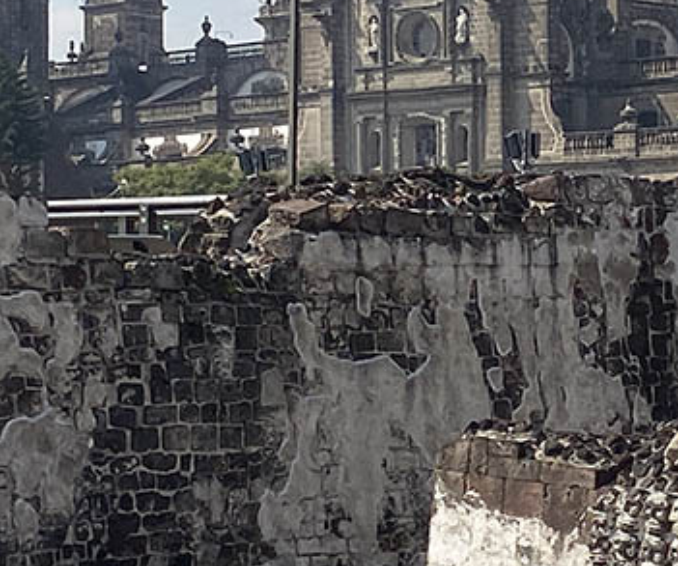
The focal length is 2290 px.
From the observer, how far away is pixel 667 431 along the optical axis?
22.3 ft

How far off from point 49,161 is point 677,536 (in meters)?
66.6

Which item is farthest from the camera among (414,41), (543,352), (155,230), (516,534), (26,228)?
(414,41)

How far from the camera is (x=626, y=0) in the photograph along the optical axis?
67809mm

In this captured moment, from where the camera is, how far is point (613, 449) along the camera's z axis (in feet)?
22.8

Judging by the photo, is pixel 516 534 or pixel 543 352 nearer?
pixel 516 534

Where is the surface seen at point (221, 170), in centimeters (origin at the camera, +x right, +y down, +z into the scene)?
(-313, -298, 6118)

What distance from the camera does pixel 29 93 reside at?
2779 inches

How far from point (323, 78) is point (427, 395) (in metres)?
59.9

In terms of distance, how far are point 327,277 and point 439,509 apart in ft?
8.18

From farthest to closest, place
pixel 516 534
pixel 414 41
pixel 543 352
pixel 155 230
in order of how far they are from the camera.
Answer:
pixel 414 41 → pixel 155 230 → pixel 543 352 → pixel 516 534

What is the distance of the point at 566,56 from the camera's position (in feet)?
217

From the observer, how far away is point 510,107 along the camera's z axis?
2589 inches

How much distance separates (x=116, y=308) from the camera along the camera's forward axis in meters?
8.93

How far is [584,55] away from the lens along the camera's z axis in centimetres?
6651

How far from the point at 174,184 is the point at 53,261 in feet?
168

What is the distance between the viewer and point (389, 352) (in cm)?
986

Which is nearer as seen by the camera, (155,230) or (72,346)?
(72,346)

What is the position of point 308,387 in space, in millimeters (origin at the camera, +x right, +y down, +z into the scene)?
(-128, 435, 9552)

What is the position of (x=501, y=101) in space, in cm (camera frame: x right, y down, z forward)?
(468, -524, 6589)

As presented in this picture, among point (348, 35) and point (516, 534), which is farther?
point (348, 35)

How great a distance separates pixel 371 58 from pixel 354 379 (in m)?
59.5

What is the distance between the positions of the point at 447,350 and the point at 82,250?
6.32 feet
